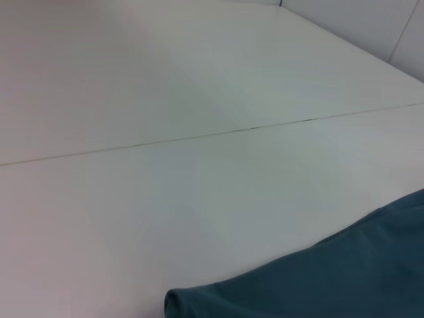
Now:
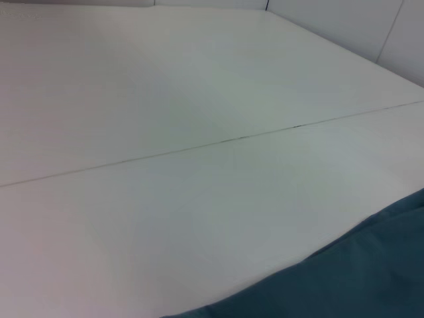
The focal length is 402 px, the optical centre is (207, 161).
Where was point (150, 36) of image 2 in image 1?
[164, 26]
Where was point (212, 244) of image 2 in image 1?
[222, 226]
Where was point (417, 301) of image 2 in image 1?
[422, 291]
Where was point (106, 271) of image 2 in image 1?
[118, 246]
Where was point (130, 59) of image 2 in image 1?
[144, 47]
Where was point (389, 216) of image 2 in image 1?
[396, 210]
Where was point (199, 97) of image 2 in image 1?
[211, 86]
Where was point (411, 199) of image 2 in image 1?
[419, 194]
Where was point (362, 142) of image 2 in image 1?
[371, 137]
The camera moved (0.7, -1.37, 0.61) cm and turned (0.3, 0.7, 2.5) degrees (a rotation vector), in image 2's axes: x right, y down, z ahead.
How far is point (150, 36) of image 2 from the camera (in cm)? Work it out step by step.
In image 1: (164, 26)
Lens distortion: small
With the camera's turn undone = (164, 26) rotated by (-0.3, -0.7, -2.5) degrees = (153, 30)
Shift in y = 30 − 36 = -6 px, too small to triangulate
Estimated depth ≈ 83.5 cm
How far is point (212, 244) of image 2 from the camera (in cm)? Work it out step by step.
In image 1: (222, 226)
Lens distortion: small
With the camera's turn undone = (222, 226) rotated by (-0.3, -0.7, -2.5) degrees = (220, 228)
Shift in y = 228 − 244 = -16 px
Pixels from centre = 228 − 161 = 67 px
Depth = (focal length × move down − pixels from centre × move ahead) ÷ shift = (402 × (-1.37) − 67 × 0.61) ÷ (-16) = (-550.74 − 40.87) ÷ (-16) = -591.61 ÷ (-16) = 37.0 cm
